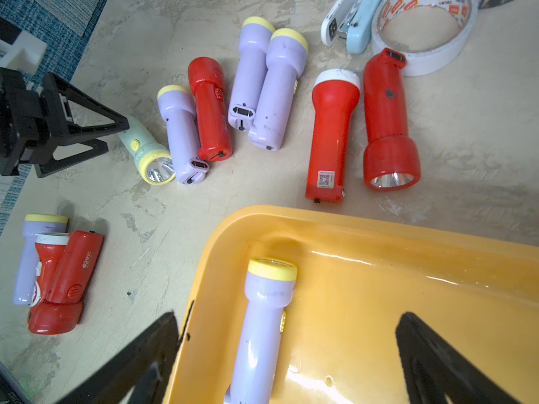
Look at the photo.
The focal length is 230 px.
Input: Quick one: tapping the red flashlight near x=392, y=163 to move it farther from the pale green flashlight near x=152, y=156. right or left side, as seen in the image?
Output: left
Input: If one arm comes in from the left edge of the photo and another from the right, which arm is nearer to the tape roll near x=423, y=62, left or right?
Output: right
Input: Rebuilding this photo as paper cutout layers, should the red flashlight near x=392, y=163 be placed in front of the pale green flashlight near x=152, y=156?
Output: yes
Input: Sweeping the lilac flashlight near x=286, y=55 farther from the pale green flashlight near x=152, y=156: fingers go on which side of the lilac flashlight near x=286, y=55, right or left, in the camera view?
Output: left
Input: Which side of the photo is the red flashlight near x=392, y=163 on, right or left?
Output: right
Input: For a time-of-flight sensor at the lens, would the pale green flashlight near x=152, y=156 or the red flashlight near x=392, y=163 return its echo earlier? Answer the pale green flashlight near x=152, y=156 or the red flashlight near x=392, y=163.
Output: the red flashlight
